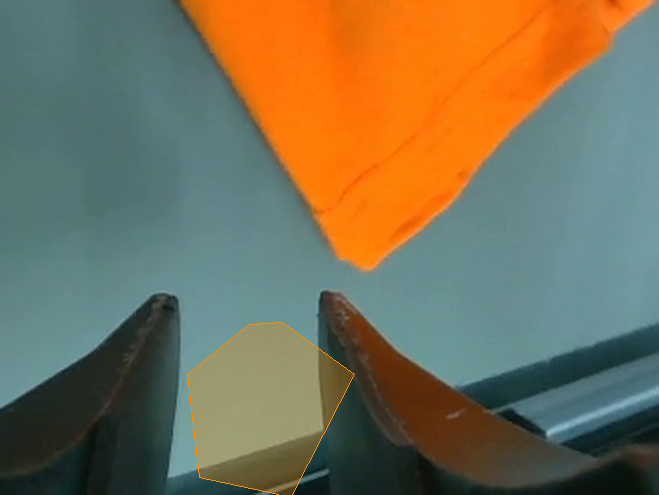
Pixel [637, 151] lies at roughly 0.274 m from the camera.
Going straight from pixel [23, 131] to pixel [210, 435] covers 0.113 m.
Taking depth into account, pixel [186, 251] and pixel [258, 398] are 0.062 m apart.
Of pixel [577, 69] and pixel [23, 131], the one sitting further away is pixel [577, 69].
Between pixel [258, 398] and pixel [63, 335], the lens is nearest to pixel [63, 335].
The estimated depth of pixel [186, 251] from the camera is 0.183 m.
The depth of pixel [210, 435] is 0.218 m.
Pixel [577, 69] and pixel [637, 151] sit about 0.065 m from each other.
